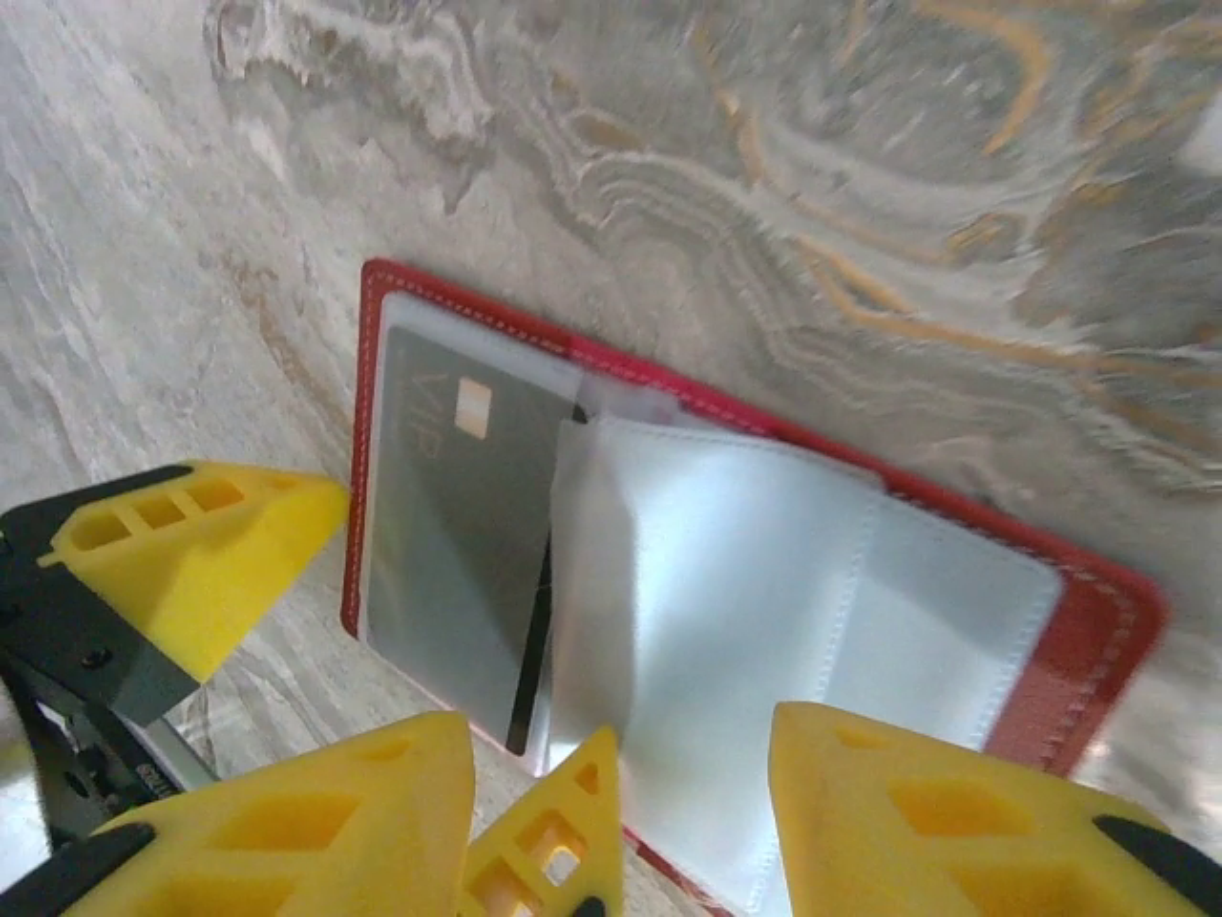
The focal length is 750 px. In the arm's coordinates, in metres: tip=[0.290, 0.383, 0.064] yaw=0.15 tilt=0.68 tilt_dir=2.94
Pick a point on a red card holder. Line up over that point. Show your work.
Red card holder: at (1110, 616)
Going straight down, the gripper lands at: (768, 623)
Offset right in the image ≈ 0.048 m
Offset up in the image ≈ 0.011 m
Image right, in the arm's axes = (cos(yaw), sin(yaw)) = (cos(0.15), sin(0.15)) = (0.989, 0.149)
Image up, in the arm's axes = (-sin(yaw), cos(yaw)) = (-0.149, 0.989)
Move = offset right · image right + offset up · image up = 0.048 · (0.989, 0.149) + 0.011 · (-0.149, 0.989) = (0.046, 0.018) m
Target = tip + move = (0.290, 0.383) + (0.046, 0.018) = (0.336, 0.401) m
Length of the move = √(0.046² + 0.018²) = 0.049 m
Lined up before moving (within 0.02 m)? 0.049 ≥ 0.02, so no
